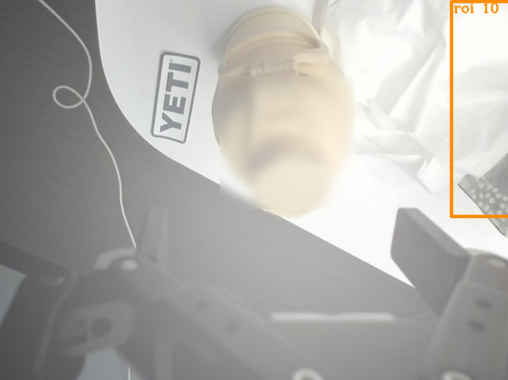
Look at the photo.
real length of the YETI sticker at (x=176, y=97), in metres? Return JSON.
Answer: {"answer_m": 0.100}
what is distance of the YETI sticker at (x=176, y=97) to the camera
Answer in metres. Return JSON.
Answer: {"answer_m": 0.466}
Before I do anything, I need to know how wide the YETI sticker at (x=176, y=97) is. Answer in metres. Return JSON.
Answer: {"answer_m": 0.042}
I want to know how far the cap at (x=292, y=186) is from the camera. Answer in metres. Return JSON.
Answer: {"answer_m": 0.213}
